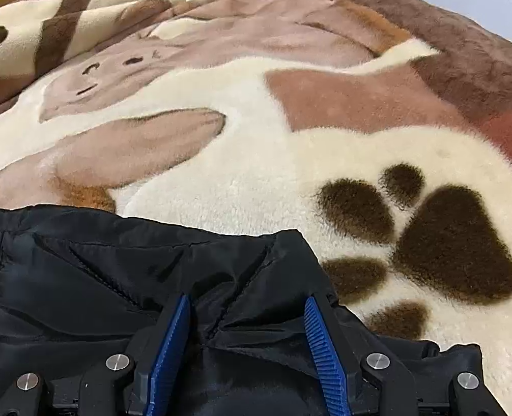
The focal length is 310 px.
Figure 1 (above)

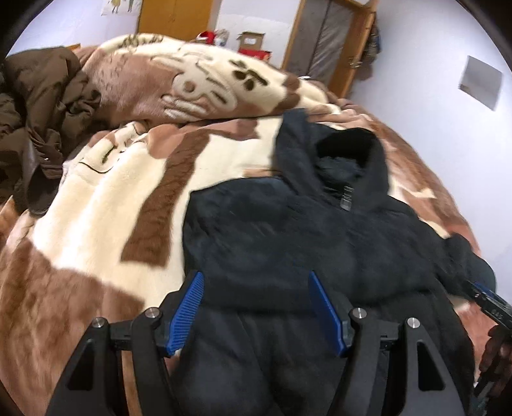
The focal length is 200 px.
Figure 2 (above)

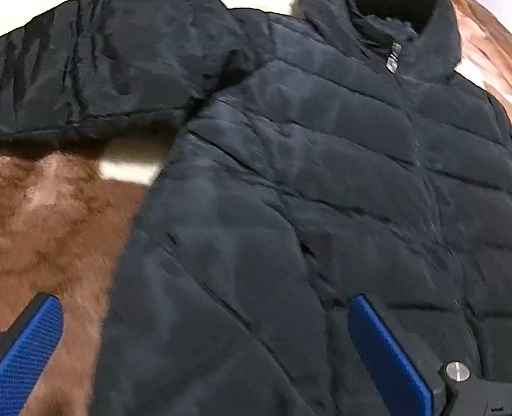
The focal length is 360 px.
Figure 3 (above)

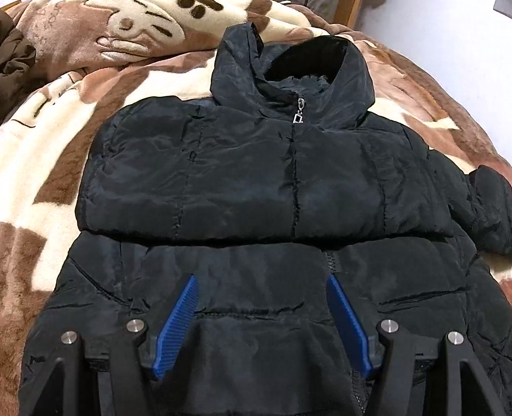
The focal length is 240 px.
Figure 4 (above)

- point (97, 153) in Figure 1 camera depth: 235 millimeters
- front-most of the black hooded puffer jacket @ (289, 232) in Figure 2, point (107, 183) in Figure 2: the black hooded puffer jacket @ (289, 232) in Figure 2
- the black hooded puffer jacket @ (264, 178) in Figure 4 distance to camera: 206 millimeters
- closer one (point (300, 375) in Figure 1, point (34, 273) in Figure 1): point (300, 375) in Figure 1
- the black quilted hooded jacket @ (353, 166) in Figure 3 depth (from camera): 280 millimeters
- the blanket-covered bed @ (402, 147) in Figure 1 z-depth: 193 millimeters
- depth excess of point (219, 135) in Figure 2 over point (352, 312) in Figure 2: 381 millimeters
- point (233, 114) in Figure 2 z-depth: 527 millimeters
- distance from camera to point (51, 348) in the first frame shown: 107 millimeters
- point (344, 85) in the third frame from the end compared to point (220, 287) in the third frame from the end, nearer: point (220, 287) in the third frame from the end
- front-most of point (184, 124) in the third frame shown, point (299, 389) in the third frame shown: point (299, 389) in the third frame shown
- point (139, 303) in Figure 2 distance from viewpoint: 178 millimeters
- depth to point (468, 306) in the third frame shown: 233 millimeters
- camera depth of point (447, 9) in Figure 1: 978 millimeters
